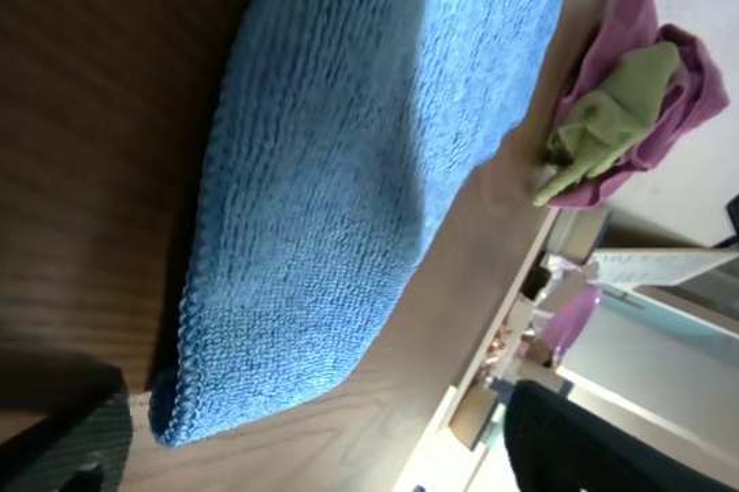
### Does the cloth at <377, 90> lie on the left-hand or right-hand side of the gripper?
right

### what is distance of the cloth at <377, 90> to the camera
In centimetres, please. No need to be exact. Just the number.
10

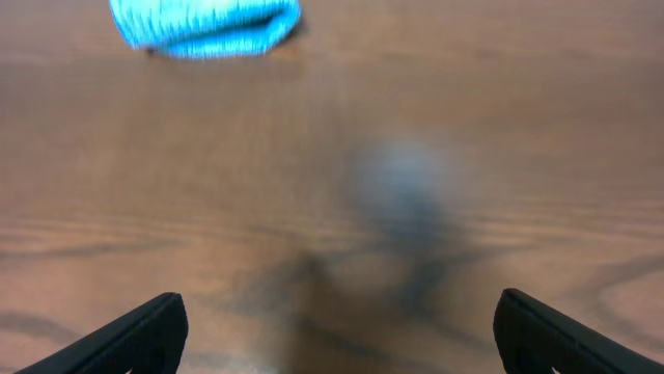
### Does the cloth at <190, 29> lie on the left-hand or right-hand side of the gripper?
left

### what is distance of the cloth to the camera
In centimetres, please. No need to be exact. Just the number.
28

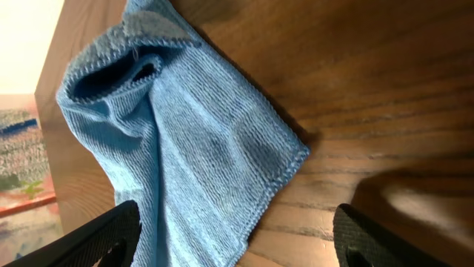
### Does the cloth at <188, 138> lie on the left-hand or right-hand side of the gripper?
left

### what is distance of the cloth at <188, 138> to the camera
In centimetres, please. No need to be exact. Just the number.
17

